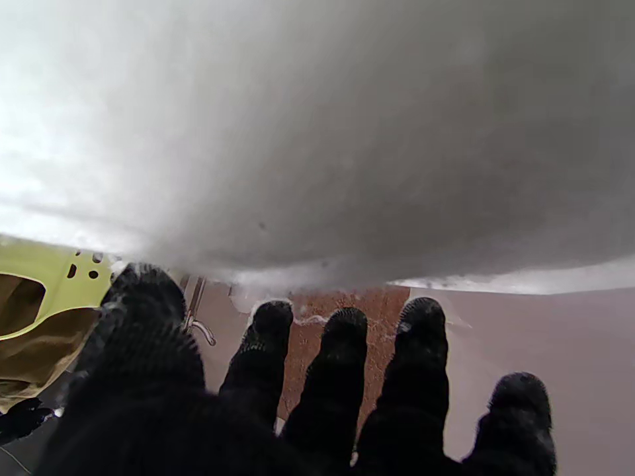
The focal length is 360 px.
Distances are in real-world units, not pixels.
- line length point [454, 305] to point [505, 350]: 70 mm
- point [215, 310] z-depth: 536 mm
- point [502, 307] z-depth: 406 mm
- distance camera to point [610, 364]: 364 mm
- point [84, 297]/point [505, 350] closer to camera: point [84, 297]
